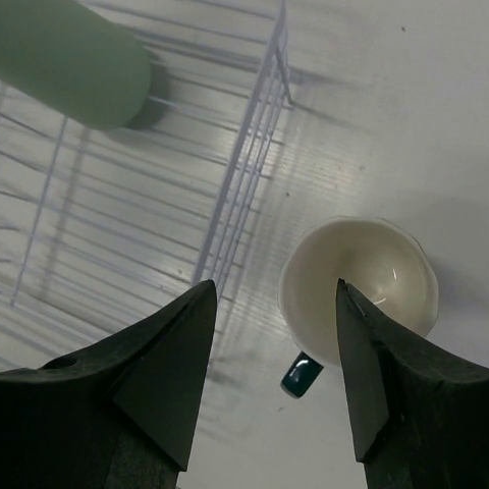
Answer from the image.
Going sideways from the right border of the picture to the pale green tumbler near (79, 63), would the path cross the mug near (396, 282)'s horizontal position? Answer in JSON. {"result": "yes"}
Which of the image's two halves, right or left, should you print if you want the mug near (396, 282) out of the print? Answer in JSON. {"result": "left"}
